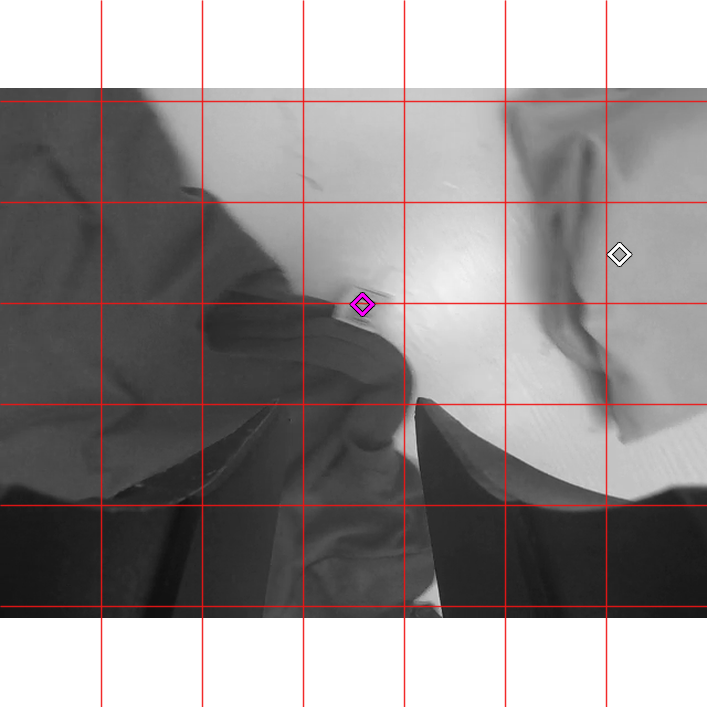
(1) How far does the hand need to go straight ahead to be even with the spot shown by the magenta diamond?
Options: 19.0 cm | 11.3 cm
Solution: 11.3 cm
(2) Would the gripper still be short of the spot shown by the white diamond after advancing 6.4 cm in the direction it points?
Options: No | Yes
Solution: Yes
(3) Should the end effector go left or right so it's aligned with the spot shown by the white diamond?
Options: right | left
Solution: right
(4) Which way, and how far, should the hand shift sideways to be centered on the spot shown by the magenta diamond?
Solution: Right 0.6 cm
